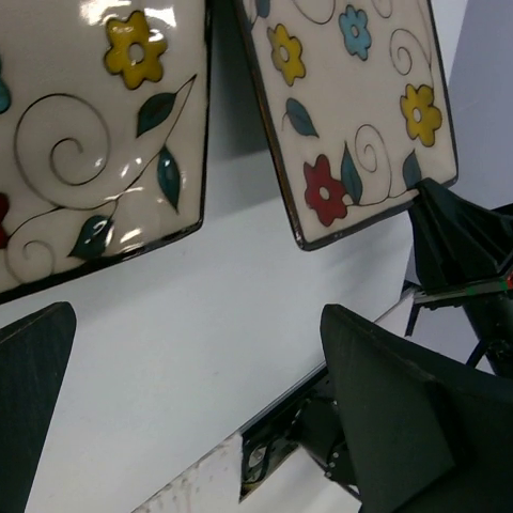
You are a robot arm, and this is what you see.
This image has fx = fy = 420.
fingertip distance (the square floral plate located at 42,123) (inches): 4.3
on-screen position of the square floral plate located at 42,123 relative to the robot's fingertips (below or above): above
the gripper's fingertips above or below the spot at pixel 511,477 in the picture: above
